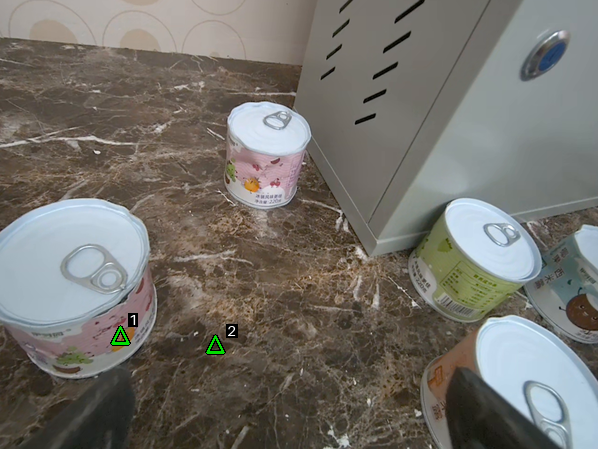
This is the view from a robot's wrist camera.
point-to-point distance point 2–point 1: 60 millimetres
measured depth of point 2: 212 millimetres
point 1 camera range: 172 millimetres
